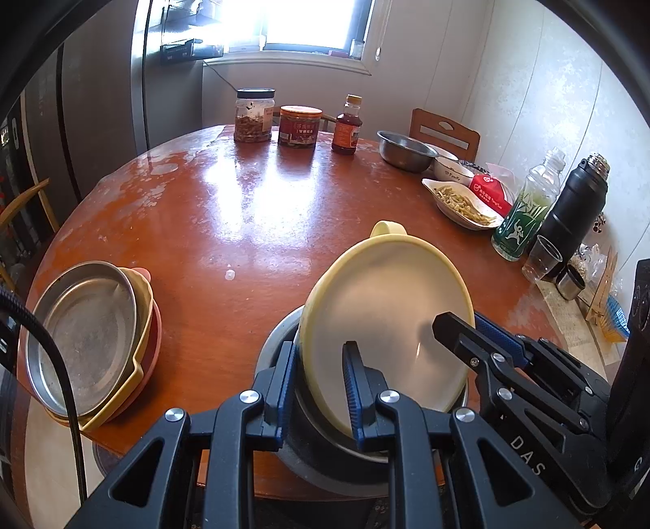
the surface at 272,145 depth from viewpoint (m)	0.527
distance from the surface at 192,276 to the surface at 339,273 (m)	0.184
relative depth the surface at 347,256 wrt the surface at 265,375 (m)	0.030
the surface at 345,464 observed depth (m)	0.113
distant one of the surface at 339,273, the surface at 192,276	surface at 192,276
